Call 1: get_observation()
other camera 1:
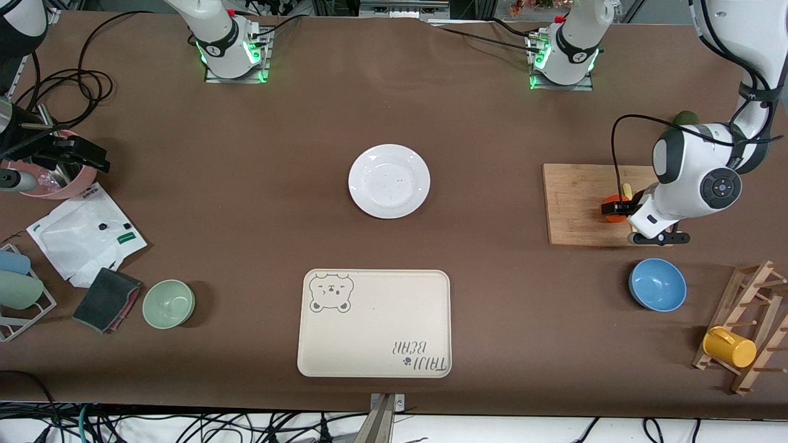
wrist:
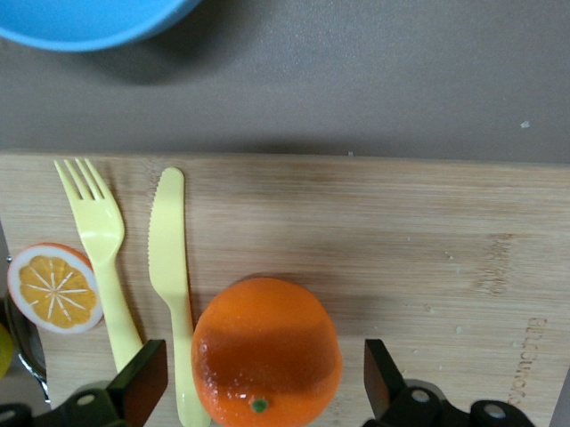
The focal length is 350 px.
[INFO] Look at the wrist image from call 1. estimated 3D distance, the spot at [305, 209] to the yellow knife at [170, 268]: 8.3 cm
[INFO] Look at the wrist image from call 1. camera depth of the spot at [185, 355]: 21.1 cm
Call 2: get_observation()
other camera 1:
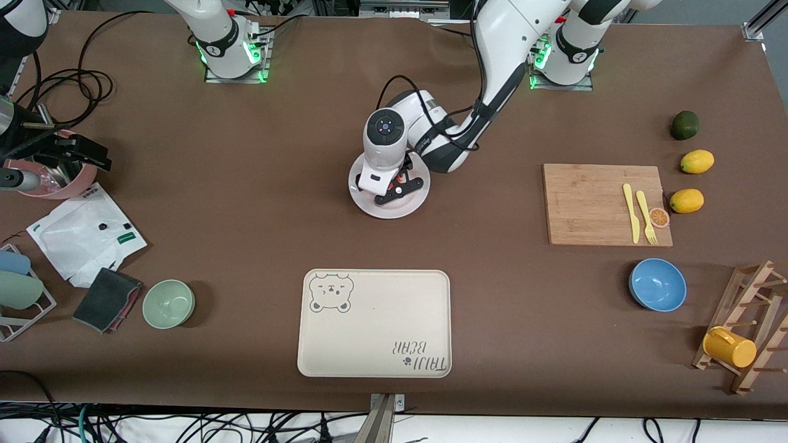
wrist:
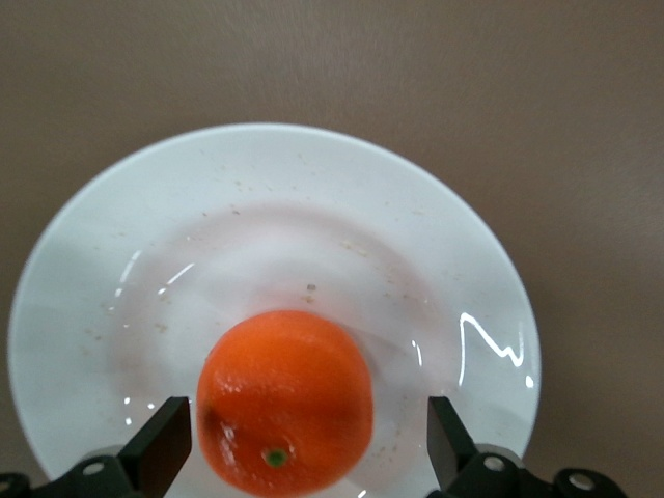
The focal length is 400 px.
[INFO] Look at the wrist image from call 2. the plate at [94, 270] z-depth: 17.2 cm
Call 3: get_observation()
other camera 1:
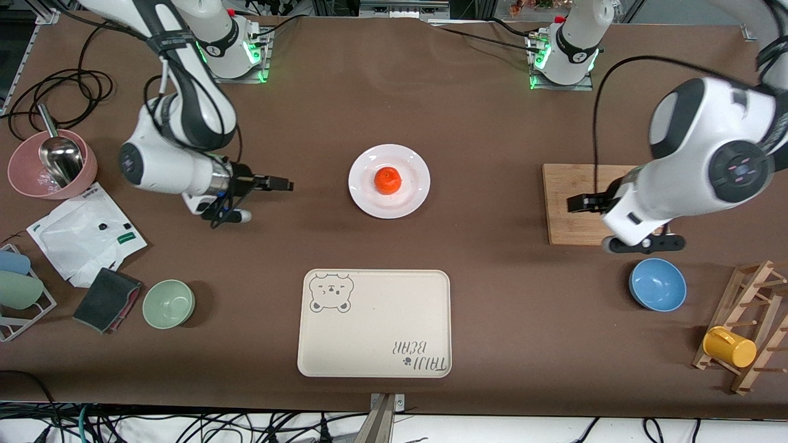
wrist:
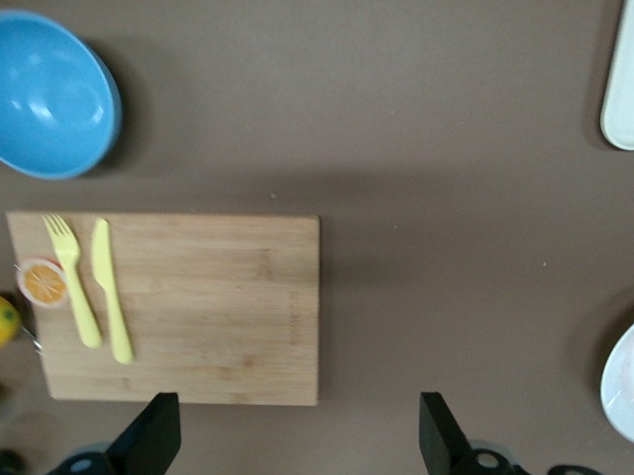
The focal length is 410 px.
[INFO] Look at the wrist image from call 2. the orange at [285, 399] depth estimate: 14.7 cm
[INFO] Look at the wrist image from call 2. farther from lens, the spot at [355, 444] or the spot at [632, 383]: The spot at [632, 383]
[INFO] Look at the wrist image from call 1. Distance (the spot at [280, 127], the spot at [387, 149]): 5.7 cm
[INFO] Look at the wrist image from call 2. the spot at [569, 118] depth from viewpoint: 17.7 cm
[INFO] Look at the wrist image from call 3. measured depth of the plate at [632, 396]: 47.6 cm
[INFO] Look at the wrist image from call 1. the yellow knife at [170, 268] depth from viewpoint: 19.2 cm
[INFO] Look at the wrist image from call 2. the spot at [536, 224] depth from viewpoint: 18.8 cm
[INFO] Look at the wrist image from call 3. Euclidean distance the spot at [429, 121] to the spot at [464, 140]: 4.1 cm
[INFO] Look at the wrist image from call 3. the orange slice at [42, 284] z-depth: 45.4 cm
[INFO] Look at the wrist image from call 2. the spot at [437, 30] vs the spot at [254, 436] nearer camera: The spot at [254, 436]
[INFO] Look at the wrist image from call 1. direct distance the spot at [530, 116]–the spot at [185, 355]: 23.2 cm
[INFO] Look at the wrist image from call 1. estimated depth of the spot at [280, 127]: 18.0 cm
